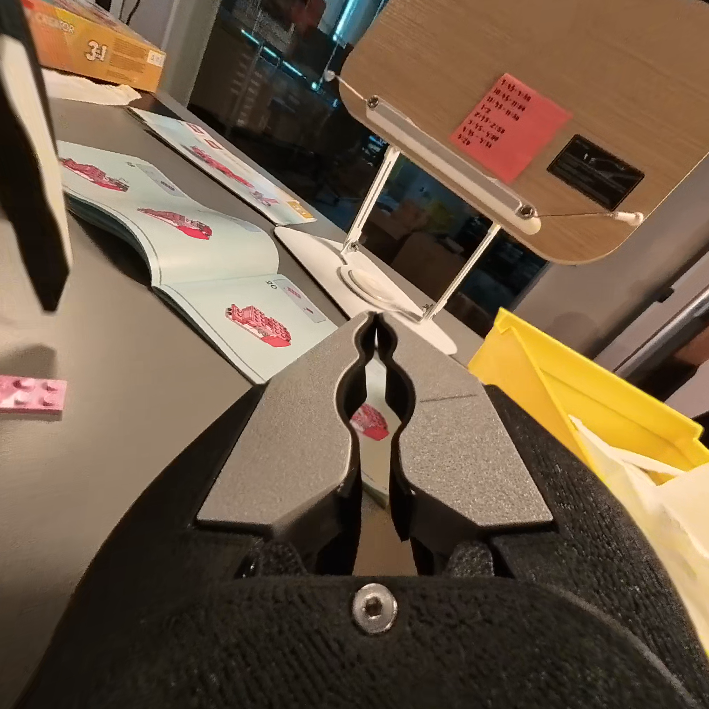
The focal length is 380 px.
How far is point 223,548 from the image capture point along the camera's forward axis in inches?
2.49

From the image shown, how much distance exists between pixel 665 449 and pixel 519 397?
21.8 centimetres

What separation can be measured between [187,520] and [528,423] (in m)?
0.071

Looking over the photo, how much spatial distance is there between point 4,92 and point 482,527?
19.7 centimetres

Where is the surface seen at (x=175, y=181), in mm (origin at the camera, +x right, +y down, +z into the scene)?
(-178, -174, 389)

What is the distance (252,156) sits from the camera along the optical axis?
362.5 cm

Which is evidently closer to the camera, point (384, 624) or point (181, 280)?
point (384, 624)

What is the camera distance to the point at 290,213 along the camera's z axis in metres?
0.509

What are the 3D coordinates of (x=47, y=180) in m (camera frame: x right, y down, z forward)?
(-0.120, -0.069, 0.156)

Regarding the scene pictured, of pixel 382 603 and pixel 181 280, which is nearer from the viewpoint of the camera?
pixel 382 603

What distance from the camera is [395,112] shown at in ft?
1.179

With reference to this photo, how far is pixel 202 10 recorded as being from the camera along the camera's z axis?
2.883 meters

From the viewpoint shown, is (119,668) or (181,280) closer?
(119,668)

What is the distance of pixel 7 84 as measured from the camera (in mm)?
134

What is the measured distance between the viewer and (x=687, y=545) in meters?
0.161

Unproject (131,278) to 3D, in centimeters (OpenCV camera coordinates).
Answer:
(-13.7, -4.7, 24.2)

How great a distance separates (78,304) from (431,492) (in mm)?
214

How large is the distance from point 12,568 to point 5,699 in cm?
3.2

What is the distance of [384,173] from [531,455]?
414mm

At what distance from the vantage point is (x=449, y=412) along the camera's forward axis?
0.086 meters

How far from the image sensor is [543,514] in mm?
64
